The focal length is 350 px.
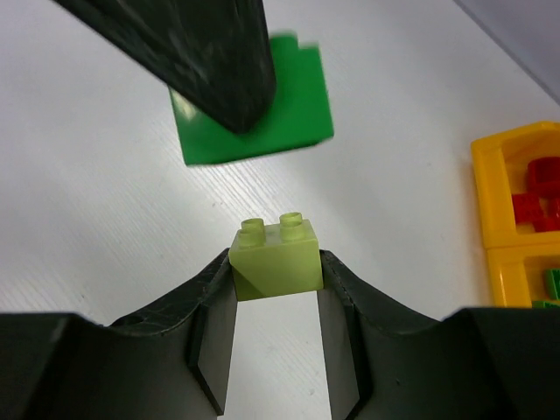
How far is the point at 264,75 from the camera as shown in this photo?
0.066 meters

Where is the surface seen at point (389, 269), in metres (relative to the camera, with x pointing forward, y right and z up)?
(0.346, 0.114, -0.061)

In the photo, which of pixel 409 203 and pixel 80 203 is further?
pixel 409 203

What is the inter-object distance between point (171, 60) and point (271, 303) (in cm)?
28.1

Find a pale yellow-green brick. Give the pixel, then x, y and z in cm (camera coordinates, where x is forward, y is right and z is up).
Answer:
[275, 258], at (12.0, -0.1, -1.7)

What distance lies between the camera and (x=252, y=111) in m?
0.068

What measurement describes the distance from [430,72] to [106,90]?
0.377 m

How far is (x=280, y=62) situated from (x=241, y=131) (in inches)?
0.66

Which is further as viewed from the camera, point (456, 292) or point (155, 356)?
point (456, 292)

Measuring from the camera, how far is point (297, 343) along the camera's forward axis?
1.027ft

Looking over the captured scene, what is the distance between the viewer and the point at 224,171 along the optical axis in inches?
13.68

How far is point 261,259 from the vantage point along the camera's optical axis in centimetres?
12.0

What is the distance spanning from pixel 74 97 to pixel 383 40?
361 millimetres

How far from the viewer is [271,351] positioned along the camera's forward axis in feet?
1.011

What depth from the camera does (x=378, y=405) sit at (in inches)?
2.47

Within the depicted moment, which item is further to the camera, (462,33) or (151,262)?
(462,33)

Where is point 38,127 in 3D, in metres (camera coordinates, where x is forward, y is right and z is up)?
(0.331, -0.231, 0.079)

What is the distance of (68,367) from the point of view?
37 millimetres
